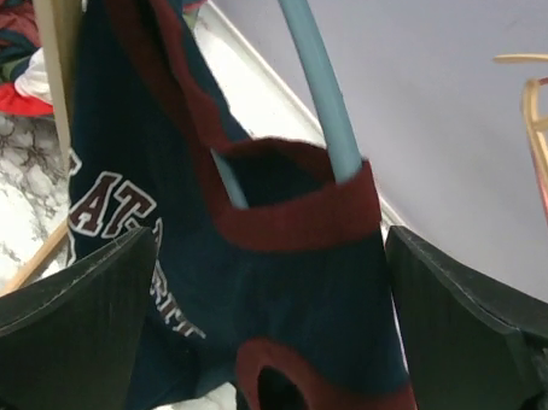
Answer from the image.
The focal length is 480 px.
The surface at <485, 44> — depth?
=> 18.7 inches.
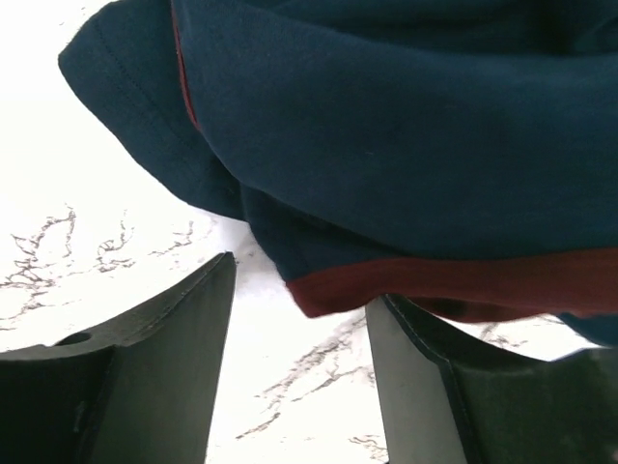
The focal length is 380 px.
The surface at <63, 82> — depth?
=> 6.7 inches.
